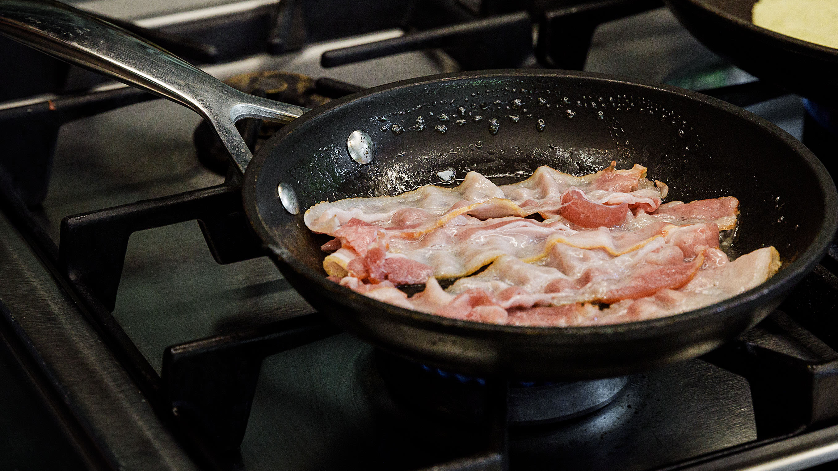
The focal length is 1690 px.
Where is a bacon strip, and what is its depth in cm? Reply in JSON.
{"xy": [585, 313], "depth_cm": 71.3}
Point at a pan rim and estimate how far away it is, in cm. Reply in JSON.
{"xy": [550, 331], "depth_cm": 64.2}
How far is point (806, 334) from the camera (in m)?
0.799
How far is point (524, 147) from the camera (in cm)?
85.8
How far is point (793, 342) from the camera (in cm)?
79.5
